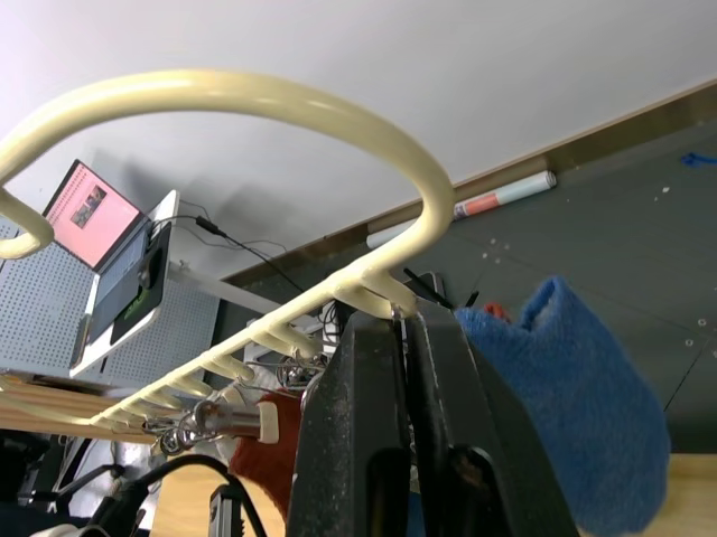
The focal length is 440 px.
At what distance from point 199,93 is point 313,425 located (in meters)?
0.052

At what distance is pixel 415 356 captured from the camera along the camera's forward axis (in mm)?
79

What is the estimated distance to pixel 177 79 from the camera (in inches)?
2.46

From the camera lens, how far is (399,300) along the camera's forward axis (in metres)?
0.090

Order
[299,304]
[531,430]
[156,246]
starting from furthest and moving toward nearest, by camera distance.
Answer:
[156,246] → [299,304] → [531,430]

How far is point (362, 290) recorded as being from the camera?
0.302ft

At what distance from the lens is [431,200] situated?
0.266 feet

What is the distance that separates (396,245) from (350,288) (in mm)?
14

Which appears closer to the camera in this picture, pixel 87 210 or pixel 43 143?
pixel 43 143

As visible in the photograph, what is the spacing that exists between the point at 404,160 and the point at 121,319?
3.886ft

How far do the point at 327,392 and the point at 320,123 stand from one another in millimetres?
42

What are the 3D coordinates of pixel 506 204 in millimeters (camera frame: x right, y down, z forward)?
(413, -176, 1239)

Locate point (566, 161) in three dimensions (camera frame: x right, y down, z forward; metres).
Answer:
(0.533, -0.272, 1.133)

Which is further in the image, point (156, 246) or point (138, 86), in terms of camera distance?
point (156, 246)

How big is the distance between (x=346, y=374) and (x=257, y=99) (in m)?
0.044

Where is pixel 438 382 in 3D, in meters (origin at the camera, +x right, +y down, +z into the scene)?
(0.012, 0.018, 0.068)

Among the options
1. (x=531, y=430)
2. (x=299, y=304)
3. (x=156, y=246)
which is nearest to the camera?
(x=531, y=430)

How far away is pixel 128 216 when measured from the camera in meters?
1.166

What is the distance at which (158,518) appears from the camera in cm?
62.7

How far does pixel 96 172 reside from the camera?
1237 millimetres

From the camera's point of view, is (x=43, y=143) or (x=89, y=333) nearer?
(x=43, y=143)

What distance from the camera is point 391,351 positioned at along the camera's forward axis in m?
0.075

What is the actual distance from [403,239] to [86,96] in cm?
5.8
